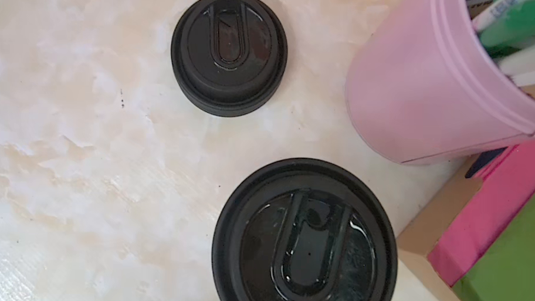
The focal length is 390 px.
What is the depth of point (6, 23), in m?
0.324
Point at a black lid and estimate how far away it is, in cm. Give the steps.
Pixel: (304, 247)
Opposite edges: (212, 254), (396, 263)
Apparent span = √((396 − 212)² + (263 − 254)²) = 184 px
Physical span ≈ 8.6 cm
Depth = focal length × physical span / apparent span = 390 × 8.6 / 184 = 18.2 cm
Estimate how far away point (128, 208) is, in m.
0.307
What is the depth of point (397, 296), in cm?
29.7
